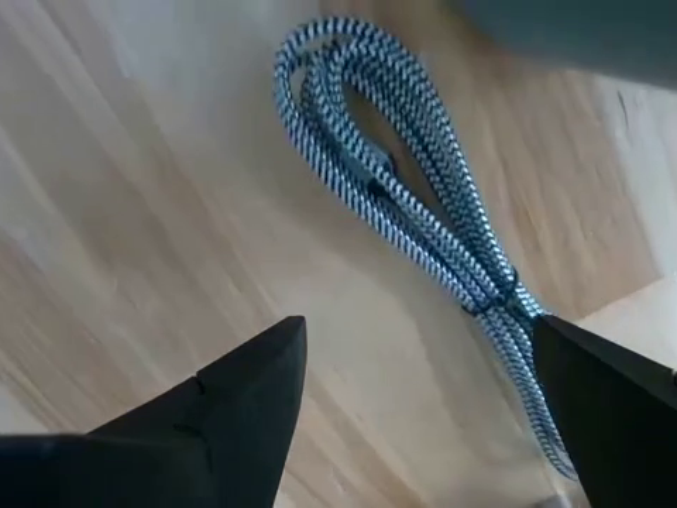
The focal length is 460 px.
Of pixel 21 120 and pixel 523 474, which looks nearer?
pixel 21 120

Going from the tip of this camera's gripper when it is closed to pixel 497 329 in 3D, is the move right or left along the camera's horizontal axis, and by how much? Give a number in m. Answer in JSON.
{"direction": "right", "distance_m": 0.026}

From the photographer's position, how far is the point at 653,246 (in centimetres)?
14.1

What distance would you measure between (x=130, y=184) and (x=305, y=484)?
11.9 cm

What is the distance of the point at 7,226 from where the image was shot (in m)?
0.14

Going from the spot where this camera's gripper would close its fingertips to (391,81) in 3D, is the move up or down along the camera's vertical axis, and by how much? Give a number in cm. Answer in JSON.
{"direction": "up", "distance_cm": 6.3}

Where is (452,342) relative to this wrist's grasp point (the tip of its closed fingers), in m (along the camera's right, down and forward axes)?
(0.017, 0.011, 0.044)

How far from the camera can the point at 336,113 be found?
0.375 feet

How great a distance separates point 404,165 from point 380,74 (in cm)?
2.6

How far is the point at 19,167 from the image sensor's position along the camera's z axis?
13.1 cm

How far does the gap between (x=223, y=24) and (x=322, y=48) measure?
29mm

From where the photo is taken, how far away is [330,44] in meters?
0.11

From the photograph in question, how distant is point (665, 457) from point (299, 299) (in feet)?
0.34

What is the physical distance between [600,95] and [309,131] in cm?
8.7

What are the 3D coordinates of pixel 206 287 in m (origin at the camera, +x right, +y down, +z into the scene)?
(-0.039, 0.010, 0.143)

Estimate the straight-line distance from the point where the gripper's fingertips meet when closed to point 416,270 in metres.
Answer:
0.04

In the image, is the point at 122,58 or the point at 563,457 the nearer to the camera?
the point at 122,58

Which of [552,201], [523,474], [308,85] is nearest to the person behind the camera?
[308,85]

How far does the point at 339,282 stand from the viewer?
14.4 cm

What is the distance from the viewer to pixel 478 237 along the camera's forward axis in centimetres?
12.6

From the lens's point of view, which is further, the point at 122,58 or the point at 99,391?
the point at 99,391

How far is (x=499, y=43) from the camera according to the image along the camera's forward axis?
12.3 cm

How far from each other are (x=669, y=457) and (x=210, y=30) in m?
0.13

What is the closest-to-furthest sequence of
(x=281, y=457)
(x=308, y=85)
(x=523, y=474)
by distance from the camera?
(x=281, y=457) → (x=308, y=85) → (x=523, y=474)

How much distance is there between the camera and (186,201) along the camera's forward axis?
13.5 cm

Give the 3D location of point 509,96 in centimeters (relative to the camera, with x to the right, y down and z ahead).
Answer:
(5.0, -4.6, 12.7)

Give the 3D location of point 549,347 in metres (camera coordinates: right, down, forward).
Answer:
(0.045, 0.020, 0.093)
